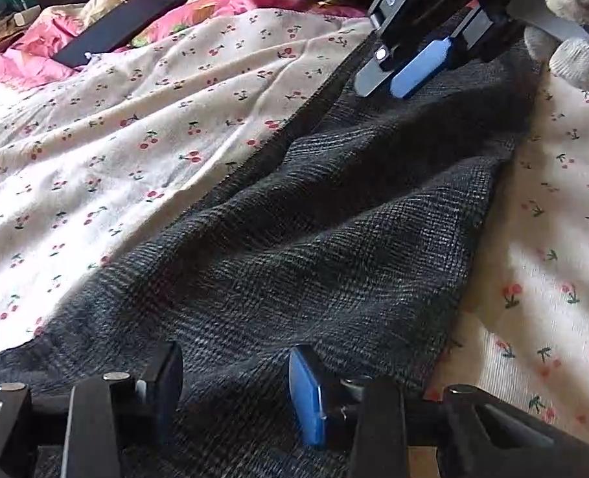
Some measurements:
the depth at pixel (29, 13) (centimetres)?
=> 125.5 cm
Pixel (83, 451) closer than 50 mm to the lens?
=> No
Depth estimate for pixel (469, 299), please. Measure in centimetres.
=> 20.7 cm
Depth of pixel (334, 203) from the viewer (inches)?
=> 10.2 in
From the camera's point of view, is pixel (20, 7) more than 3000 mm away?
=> No
